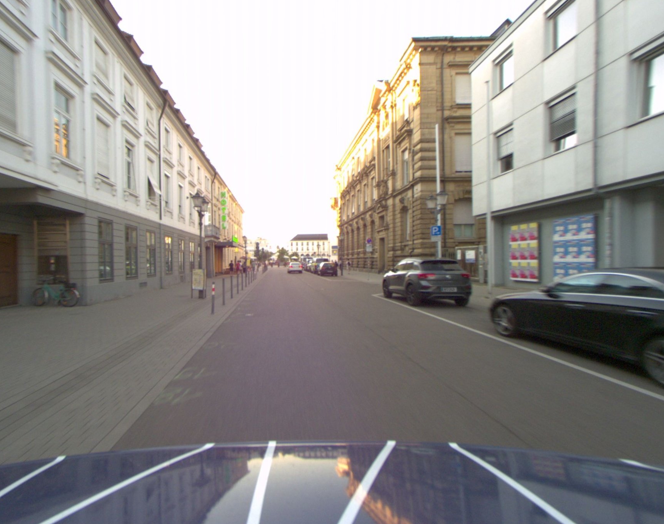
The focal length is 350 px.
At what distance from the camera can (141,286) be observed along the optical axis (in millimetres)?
15976

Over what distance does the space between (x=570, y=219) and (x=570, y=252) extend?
51.3 inches

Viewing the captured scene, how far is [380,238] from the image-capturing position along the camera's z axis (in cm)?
3708

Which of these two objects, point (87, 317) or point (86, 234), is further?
point (86, 234)

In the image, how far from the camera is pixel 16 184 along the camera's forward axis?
7761 mm

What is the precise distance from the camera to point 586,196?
44.4 ft

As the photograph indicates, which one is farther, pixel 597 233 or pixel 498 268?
pixel 498 268

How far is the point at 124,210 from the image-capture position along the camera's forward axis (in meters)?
14.3

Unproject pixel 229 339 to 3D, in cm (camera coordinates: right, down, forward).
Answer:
(-222, 166, 723)

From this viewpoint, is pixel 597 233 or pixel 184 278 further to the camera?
pixel 184 278

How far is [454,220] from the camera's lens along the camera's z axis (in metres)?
28.4

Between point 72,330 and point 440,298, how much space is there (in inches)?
401

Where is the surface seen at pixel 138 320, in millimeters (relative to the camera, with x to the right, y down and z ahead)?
(-5631, 1692, 9361)

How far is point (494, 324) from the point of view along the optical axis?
7.71m

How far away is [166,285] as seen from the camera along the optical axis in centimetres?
1976

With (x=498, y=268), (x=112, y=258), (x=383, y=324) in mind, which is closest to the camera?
(x=383, y=324)

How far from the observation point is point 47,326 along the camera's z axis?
26.8 ft

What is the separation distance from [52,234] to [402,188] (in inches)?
1004

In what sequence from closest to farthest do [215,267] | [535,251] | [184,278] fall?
[535,251], [184,278], [215,267]

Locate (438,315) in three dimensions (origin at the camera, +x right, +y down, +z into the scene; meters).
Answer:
(2.94, 1.56, 10.84)

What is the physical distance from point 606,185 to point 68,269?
58.8 feet

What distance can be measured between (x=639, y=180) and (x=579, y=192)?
6.57ft

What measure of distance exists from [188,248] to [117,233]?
11814 mm
